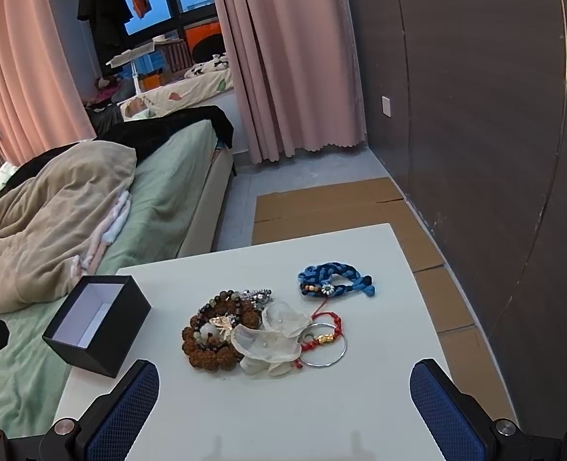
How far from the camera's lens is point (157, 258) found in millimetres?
655

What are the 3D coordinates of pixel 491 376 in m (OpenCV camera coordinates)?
(0.538, 0.349, 0.568)

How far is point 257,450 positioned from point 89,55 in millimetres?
3136

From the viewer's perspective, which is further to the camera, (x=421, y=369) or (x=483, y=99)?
(x=483, y=99)

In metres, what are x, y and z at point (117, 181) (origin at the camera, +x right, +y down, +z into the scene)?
(-0.455, -0.150, 0.740)

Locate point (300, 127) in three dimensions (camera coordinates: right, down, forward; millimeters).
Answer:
(99, -615, 1715)

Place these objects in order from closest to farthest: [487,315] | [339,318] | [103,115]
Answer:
[339,318]
[487,315]
[103,115]

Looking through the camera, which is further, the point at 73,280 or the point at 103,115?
the point at 103,115

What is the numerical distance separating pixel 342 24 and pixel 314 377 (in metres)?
1.701

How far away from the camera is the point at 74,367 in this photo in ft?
0.987

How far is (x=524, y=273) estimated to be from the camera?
0.500m

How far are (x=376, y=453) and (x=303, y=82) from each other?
1689 millimetres

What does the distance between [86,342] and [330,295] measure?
33.4 cm

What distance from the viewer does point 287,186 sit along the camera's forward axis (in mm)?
1580

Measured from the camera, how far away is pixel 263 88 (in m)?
1.534

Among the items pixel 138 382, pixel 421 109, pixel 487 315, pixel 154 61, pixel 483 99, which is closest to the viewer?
pixel 138 382

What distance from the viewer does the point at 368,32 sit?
1217 mm

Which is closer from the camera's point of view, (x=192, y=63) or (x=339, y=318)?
(x=339, y=318)

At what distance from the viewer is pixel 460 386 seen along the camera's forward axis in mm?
579

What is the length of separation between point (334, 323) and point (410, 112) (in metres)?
1.032

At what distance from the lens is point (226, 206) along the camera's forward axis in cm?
153.4

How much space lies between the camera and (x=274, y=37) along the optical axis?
1.397 metres

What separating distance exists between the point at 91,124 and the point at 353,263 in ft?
6.676
